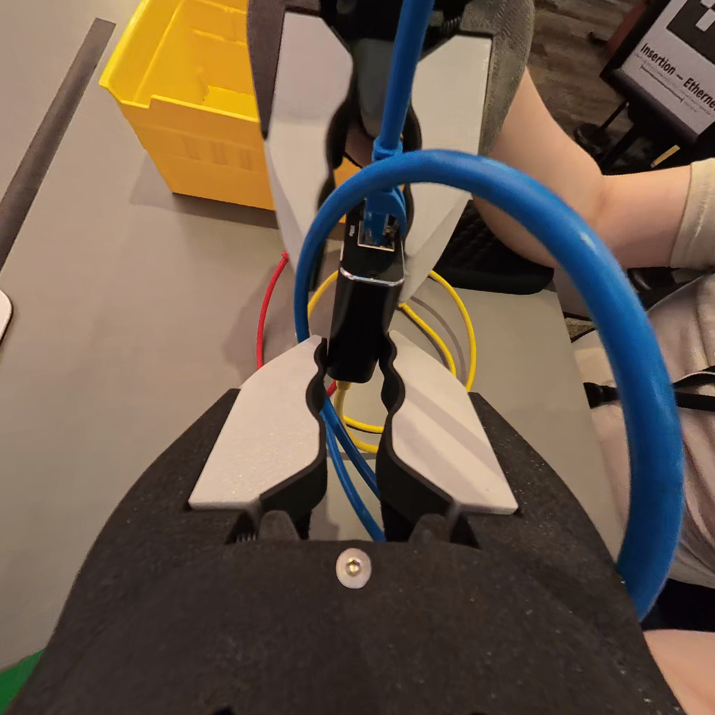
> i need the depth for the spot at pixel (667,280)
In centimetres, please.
Roughly 149.2 centimetres.
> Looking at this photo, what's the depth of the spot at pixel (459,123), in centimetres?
It's 10.7 centimetres away.
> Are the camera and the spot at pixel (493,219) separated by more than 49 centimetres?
no
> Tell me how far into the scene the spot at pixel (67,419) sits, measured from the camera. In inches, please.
Depth: 9.1 inches.
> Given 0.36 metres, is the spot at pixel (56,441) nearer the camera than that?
yes
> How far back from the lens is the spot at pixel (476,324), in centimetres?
Looks like 34.2 centimetres.
